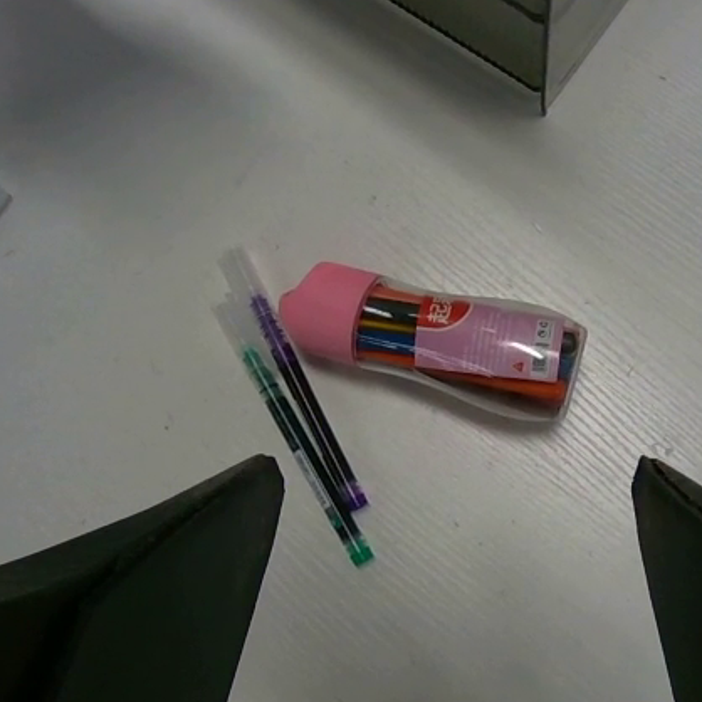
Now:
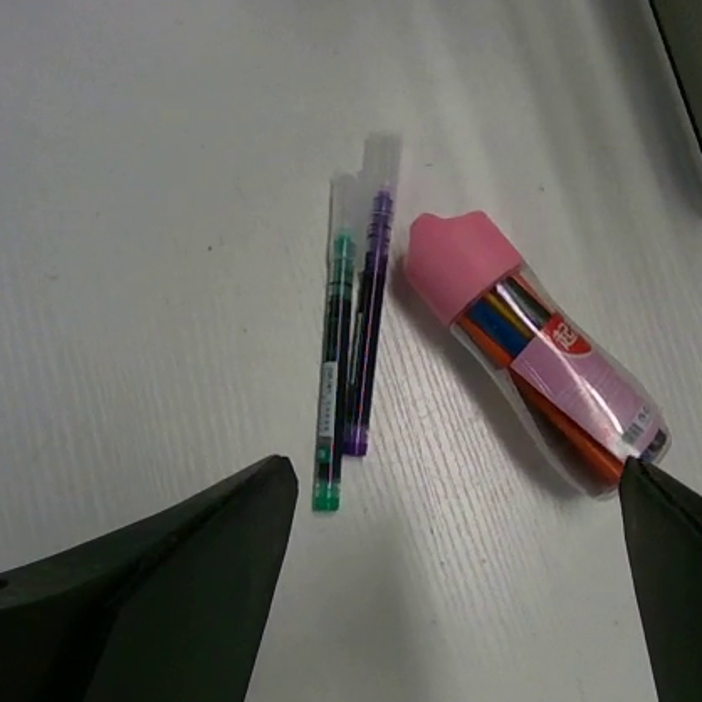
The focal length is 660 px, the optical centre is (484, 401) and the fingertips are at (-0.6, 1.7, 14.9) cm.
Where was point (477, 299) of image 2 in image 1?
[356, 331]
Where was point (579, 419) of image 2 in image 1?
[492, 370]
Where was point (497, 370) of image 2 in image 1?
[412, 372]
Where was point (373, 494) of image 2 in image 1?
[394, 525]
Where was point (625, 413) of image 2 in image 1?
[526, 338]
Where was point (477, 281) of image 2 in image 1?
[347, 318]
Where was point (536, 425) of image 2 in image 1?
[472, 394]
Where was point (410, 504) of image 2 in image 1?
[428, 513]
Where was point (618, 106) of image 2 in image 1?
[399, 82]
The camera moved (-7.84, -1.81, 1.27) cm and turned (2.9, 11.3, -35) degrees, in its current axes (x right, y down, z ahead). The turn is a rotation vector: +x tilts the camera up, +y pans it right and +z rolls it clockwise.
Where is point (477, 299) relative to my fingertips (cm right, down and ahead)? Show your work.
Match in image 1: (356, 331)
Lens distortion: small
With the camera's turn undone = (356, 331) rotated by (-2.9, -11.3, 35) degrees = (281, 257)
Shift in x = 281 - 477 = -196 px
Pixels from centre = 281 - 484 = -203 px
Depth = (focal length · move right - pixels from centre · move ahead) / shift = (660 · (-7.84) - (-203) · 1.27) / (-196) = (-5174.4 - (-257.81)) / (-196) = -4916.59 / (-196) = 25.1 cm
Right of the camera = (x - centre x) · depth / focal length = (477 - 484) · 25.1 / 660 = -0.3 cm
Down from the camera = (y - centre y) · depth / focal length = (299 - 401) · 25.1 / 660 = -3.9 cm
Offset = (right, down, depth) - fingertips = (-0.3, -3.9, 25.1) - (-0.6, 1.7, 14.9) = (0.3, -5.6, 10.2) cm
Between the fingers? no
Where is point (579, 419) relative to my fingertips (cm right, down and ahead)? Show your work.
Match in image 1: (492, 370)
Lens distortion: small
With the camera's turn undone = (492, 370) rotated by (-2.9, -11.3, 35) degrees = (375, 373)
Shift in x = 375 - 579 = -204 px
Pixels from centre = 375 - 484 = -109 px
Depth = (focal length · move right - pixels from centre · move ahead) / shift = (660 · (-7.84) - (-109) · 1.27) / (-204) = (-5174.4 - (-138.43)) / (-204) = -5035.97 / (-204) = 24.7 cm
Right of the camera = (x - centre x) · depth / focal length = (579 - 484) · 24.7 / 660 = 3.6 cm
Down from the camera = (y - centre y) · depth / focal length = (419 - 401) · 24.7 / 660 = 0.7 cm
Offset = (right, down, depth) - fingertips = (3.6, 0.7, 24.7) - (-0.6, 1.7, 14.9) = (4.2, -1.0, 9.8) cm
Between the fingers? no
